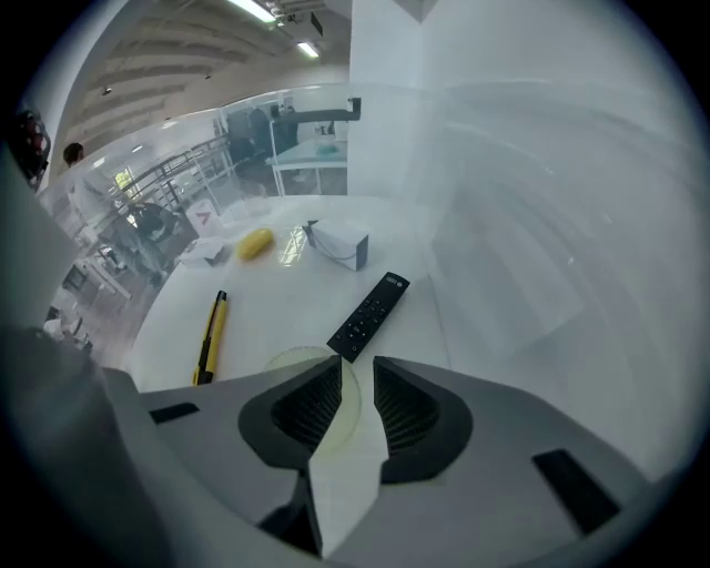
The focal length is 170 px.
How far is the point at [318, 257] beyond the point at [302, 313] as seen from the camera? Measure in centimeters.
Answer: 6.7
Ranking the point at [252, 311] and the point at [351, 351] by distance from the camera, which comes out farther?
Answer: point at [252, 311]
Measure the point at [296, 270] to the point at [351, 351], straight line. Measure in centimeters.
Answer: 17.5
